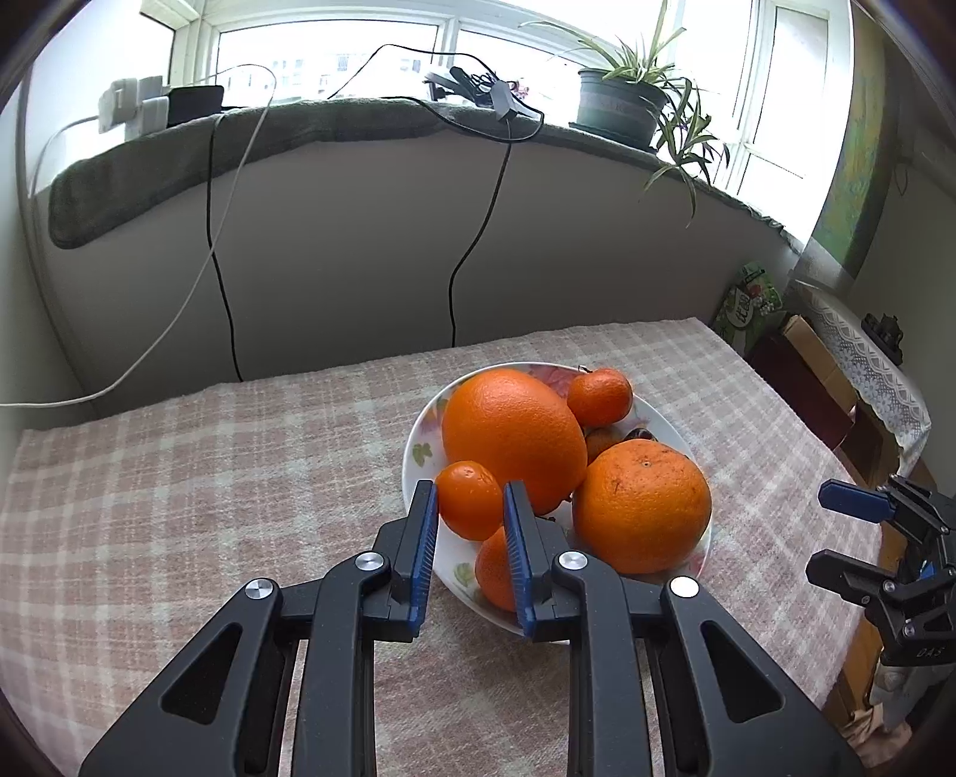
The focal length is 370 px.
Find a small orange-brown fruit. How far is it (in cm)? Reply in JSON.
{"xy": [469, 495], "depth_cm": 11.8}
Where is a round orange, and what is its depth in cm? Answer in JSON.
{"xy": [642, 500], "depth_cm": 14.1}
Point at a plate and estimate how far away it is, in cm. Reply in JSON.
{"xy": [423, 459], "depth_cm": 18.3}
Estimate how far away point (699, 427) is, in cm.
28.0
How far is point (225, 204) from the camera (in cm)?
23.6
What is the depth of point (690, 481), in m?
0.144
